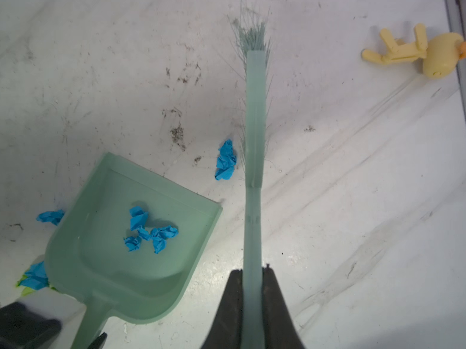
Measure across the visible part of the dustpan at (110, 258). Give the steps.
True size: about 14.3 cm
Opposite edges: (55, 232), (182, 294)
Apparent size = sqrt((182 - 55)^2 + (294 - 232)^2) = 141 px
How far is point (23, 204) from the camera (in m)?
0.229
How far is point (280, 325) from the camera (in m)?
0.062
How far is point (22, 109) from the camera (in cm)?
22.8
